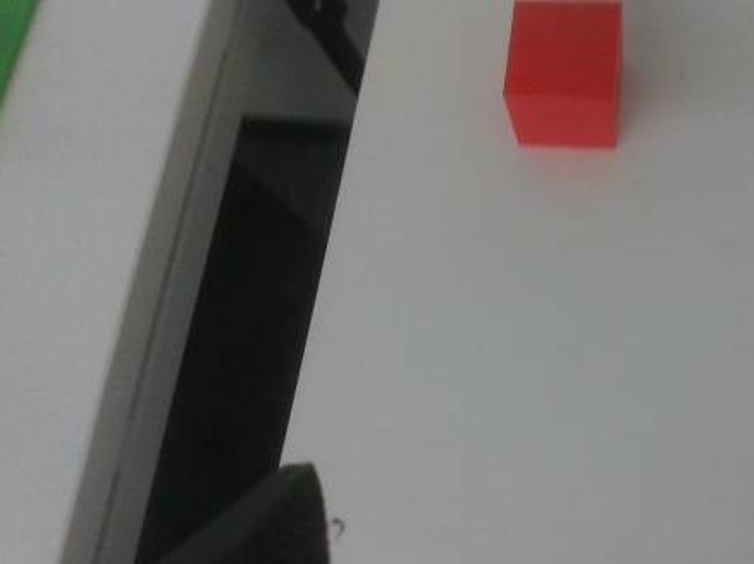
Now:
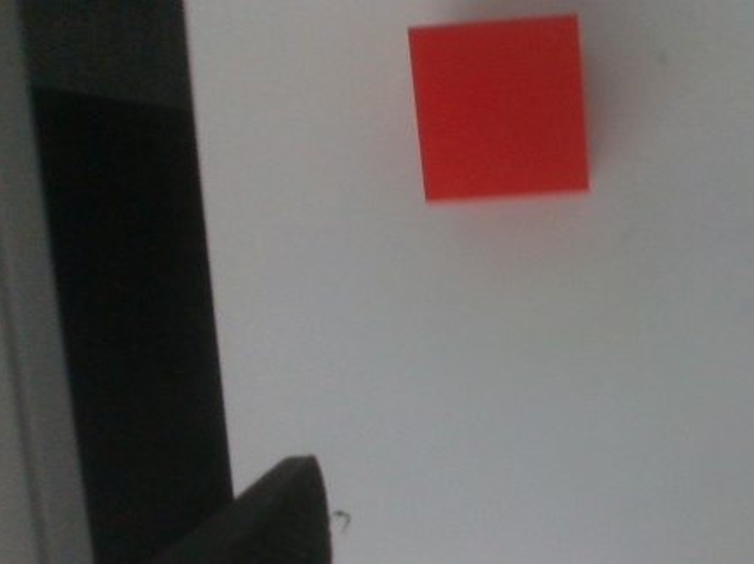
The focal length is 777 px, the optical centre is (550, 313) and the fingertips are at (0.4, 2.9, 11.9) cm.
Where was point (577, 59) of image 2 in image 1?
[619, 36]
